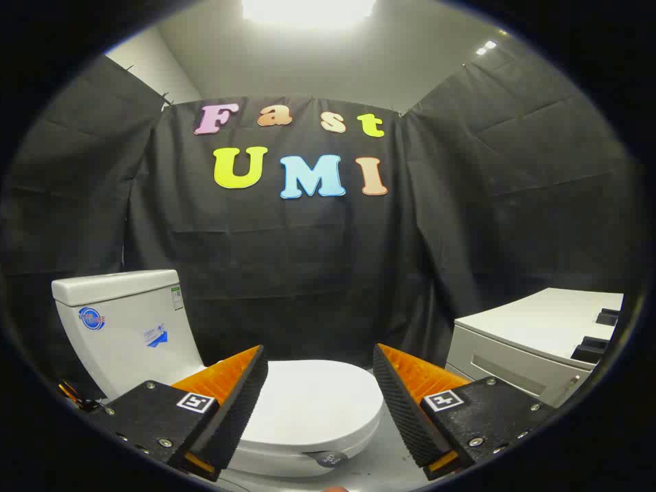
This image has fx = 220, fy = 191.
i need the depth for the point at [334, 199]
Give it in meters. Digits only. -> 1.332
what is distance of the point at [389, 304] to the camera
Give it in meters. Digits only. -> 1.327
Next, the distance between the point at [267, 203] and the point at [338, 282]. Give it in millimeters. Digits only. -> 662
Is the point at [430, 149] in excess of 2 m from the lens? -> no
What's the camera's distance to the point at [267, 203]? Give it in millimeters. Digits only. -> 1240
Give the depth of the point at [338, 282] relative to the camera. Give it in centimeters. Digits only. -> 125.1
